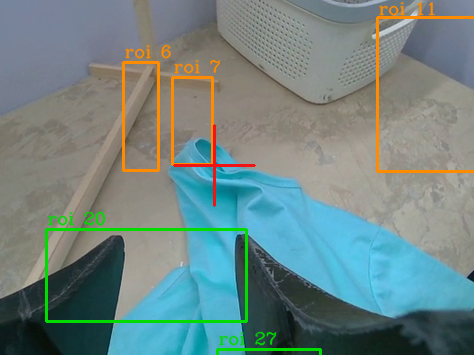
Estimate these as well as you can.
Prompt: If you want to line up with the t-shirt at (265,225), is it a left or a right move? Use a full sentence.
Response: To bring the tool in line with the t-shirt at (265,225), nudge it right.

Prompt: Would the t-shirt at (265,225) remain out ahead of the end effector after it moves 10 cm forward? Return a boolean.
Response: True

